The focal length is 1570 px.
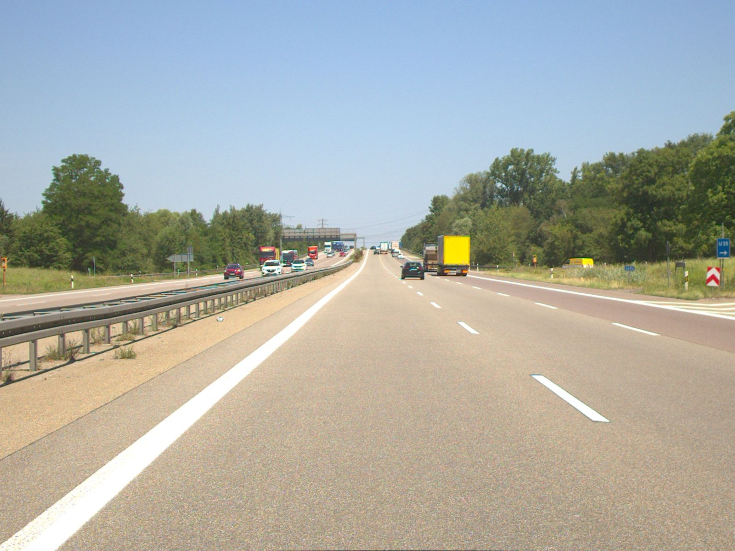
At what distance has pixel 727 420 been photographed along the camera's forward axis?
15439 mm

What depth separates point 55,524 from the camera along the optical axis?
9.11m

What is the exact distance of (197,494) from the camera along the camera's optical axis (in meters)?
10.3

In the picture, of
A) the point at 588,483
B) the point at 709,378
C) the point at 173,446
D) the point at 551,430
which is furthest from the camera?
the point at 709,378

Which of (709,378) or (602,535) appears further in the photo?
(709,378)

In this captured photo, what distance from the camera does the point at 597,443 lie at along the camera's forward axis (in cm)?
1331

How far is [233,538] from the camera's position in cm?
870

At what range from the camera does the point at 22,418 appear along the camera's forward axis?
15.2 meters

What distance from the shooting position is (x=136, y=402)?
659 inches

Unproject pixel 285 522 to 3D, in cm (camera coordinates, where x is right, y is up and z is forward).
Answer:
(-48, -143, 919)

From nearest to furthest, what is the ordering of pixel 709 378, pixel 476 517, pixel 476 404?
pixel 476 517 < pixel 476 404 < pixel 709 378

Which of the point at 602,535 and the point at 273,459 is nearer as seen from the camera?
the point at 602,535

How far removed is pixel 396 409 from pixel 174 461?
14.9 feet

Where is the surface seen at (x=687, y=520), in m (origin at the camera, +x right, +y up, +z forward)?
(1.89, -1.44, 9.27)

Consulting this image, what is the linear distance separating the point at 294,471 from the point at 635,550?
3690 mm

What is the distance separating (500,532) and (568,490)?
5.83 ft

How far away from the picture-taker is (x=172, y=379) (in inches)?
787

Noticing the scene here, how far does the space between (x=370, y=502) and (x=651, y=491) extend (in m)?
1.96

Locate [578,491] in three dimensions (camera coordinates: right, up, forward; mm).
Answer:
(1408, -1430, 10483)

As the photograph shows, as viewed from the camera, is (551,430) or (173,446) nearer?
(173,446)

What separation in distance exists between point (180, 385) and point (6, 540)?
1032 cm

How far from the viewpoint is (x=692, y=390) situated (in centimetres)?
1906

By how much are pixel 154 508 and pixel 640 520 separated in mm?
2993
